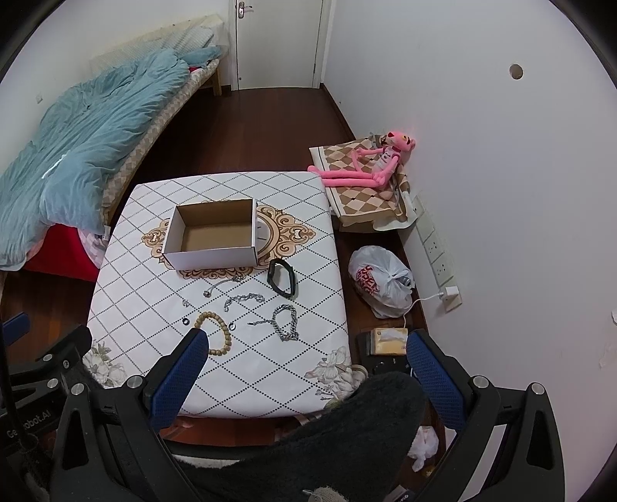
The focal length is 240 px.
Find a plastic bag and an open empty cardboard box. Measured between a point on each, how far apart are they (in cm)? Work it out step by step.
Plastic bag: pixel (382, 282), depth ≈ 76.6 cm
Open empty cardboard box: pixel (212, 234), depth ≈ 48.9 cm
Gap across the image ≈ 47.4 cm
Depth gap = 76.6 − 48.9 = 27.7 cm
Straight-line distance = √(gap across the image² + depth gap²) = √(47.4² + 27.7²) = 54.9 cm
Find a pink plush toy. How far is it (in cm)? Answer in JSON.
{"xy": [389, 159], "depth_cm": 83.7}
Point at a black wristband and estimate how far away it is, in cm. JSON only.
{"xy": [282, 278], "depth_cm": 45.6}
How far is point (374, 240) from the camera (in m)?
1.028
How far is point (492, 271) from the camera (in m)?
0.484
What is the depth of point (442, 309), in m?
0.710
